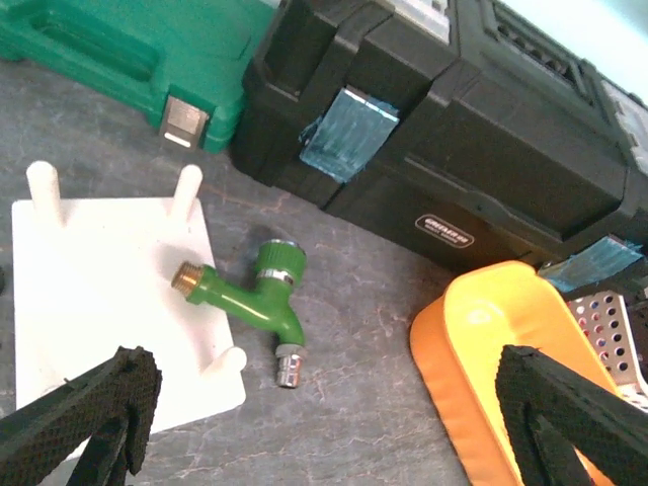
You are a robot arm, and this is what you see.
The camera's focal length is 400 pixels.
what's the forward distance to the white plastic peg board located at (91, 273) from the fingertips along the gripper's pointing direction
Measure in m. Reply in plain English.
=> The gripper's remaining advance to be level with the white plastic peg board located at (91, 273) is 0.148 m.
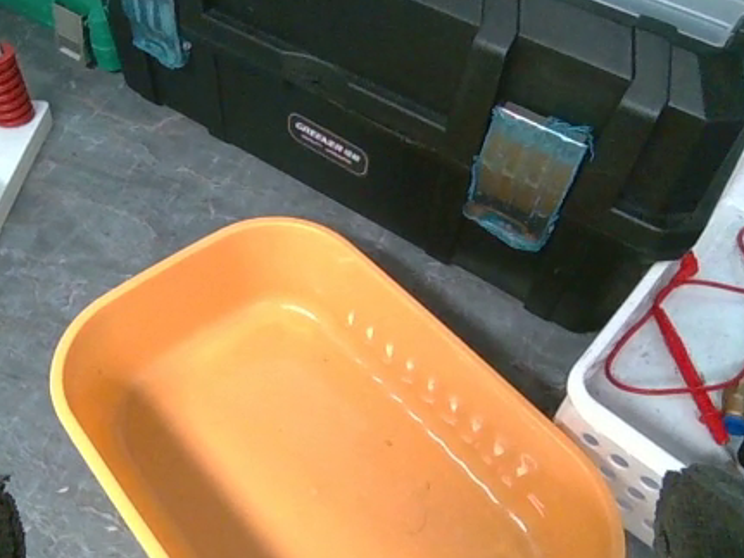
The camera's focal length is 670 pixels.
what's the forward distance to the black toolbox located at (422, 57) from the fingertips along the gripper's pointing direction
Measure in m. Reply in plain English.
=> The gripper's remaining advance to be level with the black toolbox located at (422, 57) is 0.269 m.
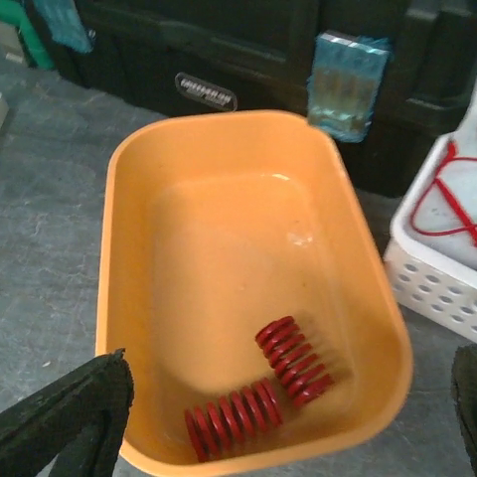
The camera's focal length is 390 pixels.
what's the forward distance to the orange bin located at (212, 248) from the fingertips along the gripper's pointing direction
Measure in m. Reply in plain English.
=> The gripper's remaining advance to be level with the orange bin located at (212, 248) is 0.198 m.
